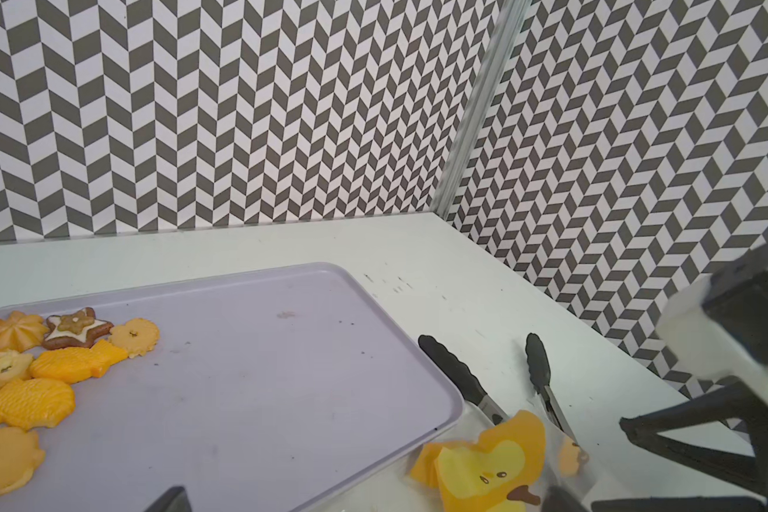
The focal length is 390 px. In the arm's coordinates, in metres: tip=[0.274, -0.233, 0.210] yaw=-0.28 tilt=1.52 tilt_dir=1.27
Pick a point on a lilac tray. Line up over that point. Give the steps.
Lilac tray: pixel (284, 390)
Going straight down, the gripper lands: below the image
Gap right in the image ≈ -0.006 m
Gap up in the image ≈ 0.210 m
Image right, in the arm's axes = (cos(yaw), sin(yaw)) = (cos(-0.28), sin(-0.28)) = (0.961, -0.276)
Image up, in the arm's axes = (-sin(yaw), cos(yaw)) = (0.276, 0.961)
Move = gap right × image right + gap up × image up = -0.006 × (0.961, -0.276) + 0.210 × (0.276, 0.961) = (0.052, 0.203) m
Target = tip + move = (0.274, -0.233) + (0.052, 0.203) = (0.326, -0.030) m
Distance to move = √(0.052² + 0.203²) = 0.210 m
Lined up before moving (within 0.02 m)? 0.210 ≥ 0.02, so no
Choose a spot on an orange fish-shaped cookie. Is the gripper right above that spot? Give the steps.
Orange fish-shaped cookie: pixel (28, 404)
Going straight down, the gripper lands: below the image
Gap right in the image ≈ -0.189 m
Gap up in the image ≈ 0.143 m
Image right, in the arm's axes = (cos(yaw), sin(yaw)) = (cos(-0.28), sin(-0.28)) = (0.961, -0.276)
Image up, in the arm's axes = (-sin(yaw), cos(yaw)) = (0.276, 0.961)
Move = gap right × image right + gap up × image up = -0.189 × (0.961, -0.276) + 0.143 × (0.276, 0.961) = (-0.142, 0.190) m
Target = tip + move = (0.274, -0.233) + (-0.142, 0.190) = (0.132, -0.043) m
Distance to move = √((-0.142)² + 0.190²) = 0.237 m
Lined up (within 0.02 m)? 0.237 ≥ 0.02, so no
